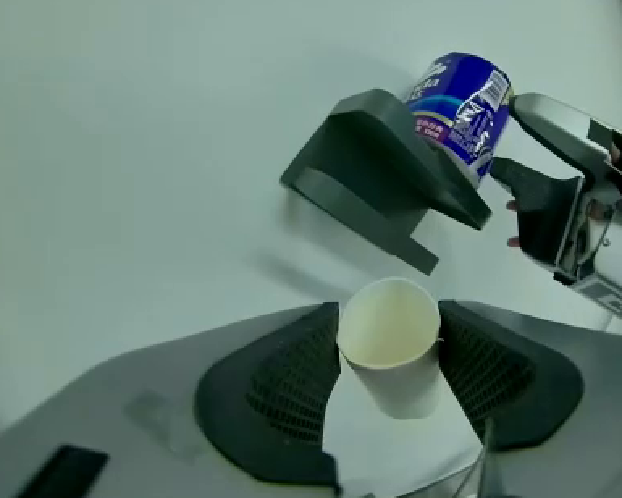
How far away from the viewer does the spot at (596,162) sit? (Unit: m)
Approximately 0.081 m
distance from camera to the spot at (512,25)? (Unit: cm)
Approximately 17.5 cm
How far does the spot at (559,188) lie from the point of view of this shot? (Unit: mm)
Approximately 138 mm
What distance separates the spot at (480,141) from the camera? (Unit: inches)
Approximately 5.5 in
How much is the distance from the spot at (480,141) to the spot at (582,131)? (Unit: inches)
Approximately 3.0 in
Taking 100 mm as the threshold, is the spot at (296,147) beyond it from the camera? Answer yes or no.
Yes
